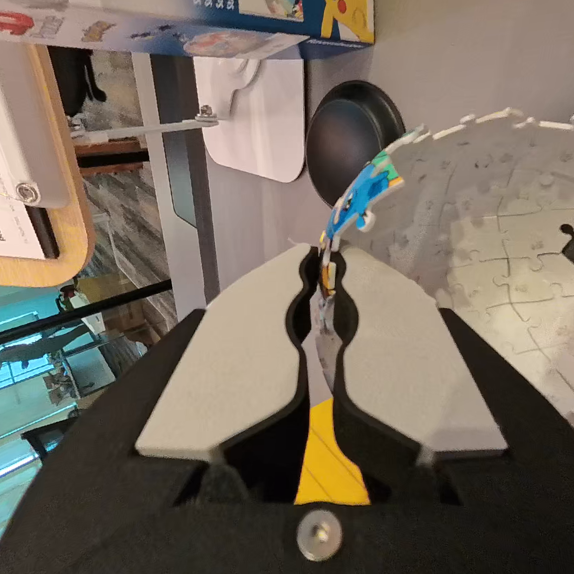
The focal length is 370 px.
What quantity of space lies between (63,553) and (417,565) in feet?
0.15

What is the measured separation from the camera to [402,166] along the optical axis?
0.14m

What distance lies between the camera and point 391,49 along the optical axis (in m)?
0.20

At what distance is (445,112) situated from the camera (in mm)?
190

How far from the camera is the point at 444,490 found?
0.06m

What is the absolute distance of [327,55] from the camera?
9.21 inches

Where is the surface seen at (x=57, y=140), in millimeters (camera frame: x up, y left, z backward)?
(86, 131, -231)

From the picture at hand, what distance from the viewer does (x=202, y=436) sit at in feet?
0.22

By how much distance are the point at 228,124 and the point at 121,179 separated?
3.19 m

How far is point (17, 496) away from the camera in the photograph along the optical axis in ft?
17.14

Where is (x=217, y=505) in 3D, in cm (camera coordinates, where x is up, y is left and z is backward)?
(-3.0, 0.9, -5.5)

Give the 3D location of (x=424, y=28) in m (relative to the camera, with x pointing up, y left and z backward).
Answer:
(0.136, -0.074, -0.185)

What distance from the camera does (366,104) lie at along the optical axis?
218 mm

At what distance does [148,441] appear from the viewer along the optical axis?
68mm
